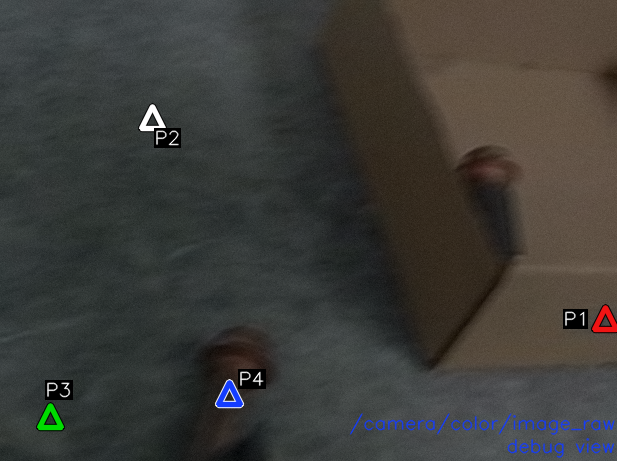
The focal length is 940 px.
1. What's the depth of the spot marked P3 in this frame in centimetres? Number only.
23.5
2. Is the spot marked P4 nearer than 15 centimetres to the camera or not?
no
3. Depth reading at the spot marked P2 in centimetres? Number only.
31.7
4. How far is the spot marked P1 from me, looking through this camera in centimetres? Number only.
27.6
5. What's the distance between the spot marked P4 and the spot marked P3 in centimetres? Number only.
4.5
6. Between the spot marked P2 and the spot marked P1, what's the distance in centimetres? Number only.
15.9
